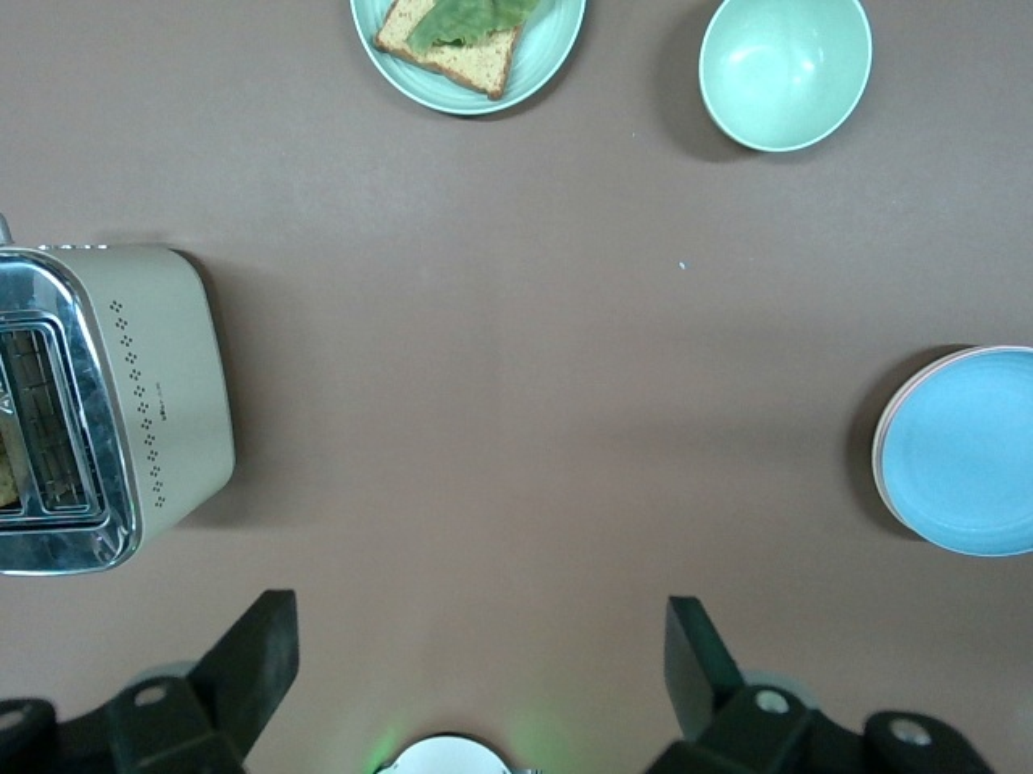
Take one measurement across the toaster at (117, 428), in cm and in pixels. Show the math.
Actual size: about 25.7 cm
Opposite edges: (117, 247), (117, 565)
Size in the image = 565 - 247 = 318 px
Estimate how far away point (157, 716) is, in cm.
10.2
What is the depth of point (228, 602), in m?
0.683
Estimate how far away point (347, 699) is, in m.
0.705
